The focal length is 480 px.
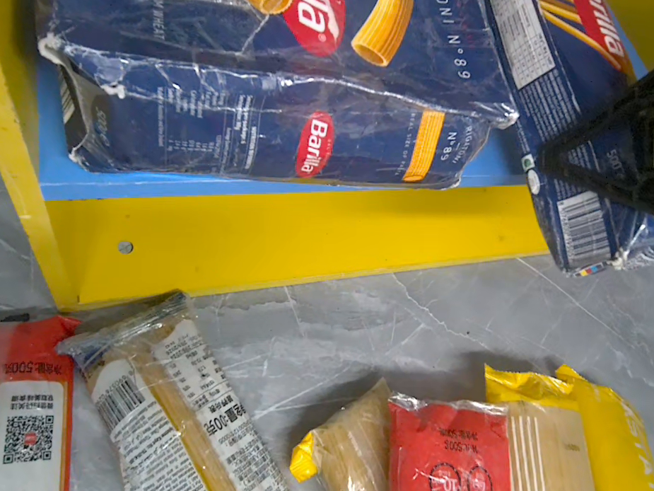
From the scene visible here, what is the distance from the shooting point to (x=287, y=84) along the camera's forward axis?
18.6cm

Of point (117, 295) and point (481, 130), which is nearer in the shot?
point (481, 130)

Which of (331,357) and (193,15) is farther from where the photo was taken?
(331,357)

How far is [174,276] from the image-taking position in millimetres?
348

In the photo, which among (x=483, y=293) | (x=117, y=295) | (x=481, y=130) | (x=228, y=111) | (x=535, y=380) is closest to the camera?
(x=228, y=111)

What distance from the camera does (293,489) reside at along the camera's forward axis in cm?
32.0

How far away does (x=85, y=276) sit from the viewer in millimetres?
329

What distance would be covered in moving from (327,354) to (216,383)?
0.092 m

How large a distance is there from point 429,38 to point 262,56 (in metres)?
0.095

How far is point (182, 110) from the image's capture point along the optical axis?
0.592 feet

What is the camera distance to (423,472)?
0.291 metres

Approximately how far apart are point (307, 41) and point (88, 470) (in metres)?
0.263

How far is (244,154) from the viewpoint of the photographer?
0.206m

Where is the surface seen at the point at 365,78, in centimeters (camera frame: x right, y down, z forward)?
(1.7, -6.8, 20.5)

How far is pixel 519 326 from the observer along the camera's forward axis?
0.441m

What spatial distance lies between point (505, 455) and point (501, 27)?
26.1 cm

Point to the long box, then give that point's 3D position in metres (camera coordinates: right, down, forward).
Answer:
[546, 16], at (0.126, -0.122, 0.266)

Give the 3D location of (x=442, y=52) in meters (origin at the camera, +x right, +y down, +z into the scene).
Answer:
(0.058, -0.091, 0.238)
